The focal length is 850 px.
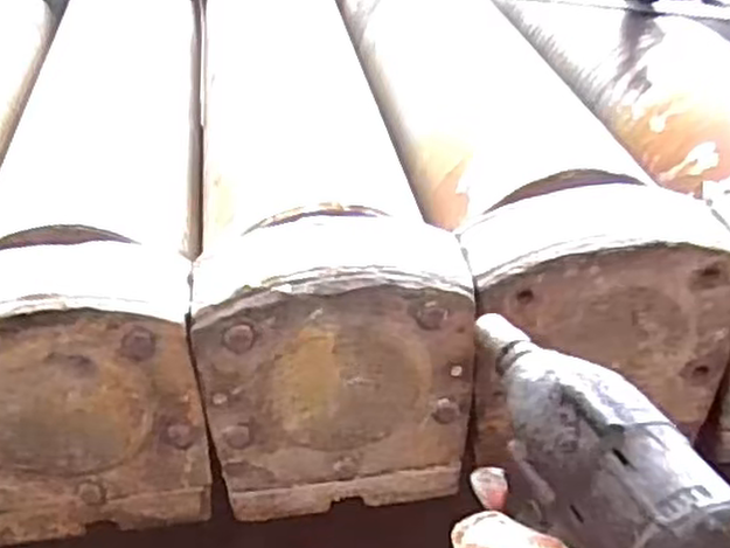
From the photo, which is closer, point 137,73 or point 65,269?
point 65,269

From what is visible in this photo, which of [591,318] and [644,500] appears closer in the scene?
[644,500]

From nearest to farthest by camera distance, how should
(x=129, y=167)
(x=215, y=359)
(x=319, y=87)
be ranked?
(x=215, y=359) → (x=129, y=167) → (x=319, y=87)

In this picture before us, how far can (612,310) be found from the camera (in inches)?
19.72

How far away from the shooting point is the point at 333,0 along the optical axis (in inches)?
39.68

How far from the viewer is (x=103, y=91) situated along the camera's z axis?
0.794 metres

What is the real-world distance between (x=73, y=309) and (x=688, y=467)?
31.2 cm

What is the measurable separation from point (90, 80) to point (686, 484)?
67.6cm

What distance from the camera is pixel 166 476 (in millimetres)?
530

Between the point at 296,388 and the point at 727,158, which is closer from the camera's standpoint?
the point at 296,388

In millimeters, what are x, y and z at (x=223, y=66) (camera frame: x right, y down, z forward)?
(-144, -209, 863)

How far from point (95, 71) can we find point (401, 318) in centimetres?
51.0

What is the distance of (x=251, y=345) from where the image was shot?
47.1cm

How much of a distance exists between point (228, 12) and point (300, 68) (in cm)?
17.4

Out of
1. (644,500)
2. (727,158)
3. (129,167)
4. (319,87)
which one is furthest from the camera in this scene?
(319,87)

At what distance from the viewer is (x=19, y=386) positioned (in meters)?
0.464

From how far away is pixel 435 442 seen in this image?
1.767ft

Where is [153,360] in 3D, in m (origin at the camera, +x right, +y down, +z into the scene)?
(-0.122, 0.050, 0.480)

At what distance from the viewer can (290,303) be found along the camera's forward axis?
0.460 m

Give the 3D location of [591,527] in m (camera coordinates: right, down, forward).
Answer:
(0.090, 0.102, 0.342)

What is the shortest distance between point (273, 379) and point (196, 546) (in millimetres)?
480

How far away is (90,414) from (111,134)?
1.036 feet

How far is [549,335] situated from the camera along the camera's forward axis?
0.504 m
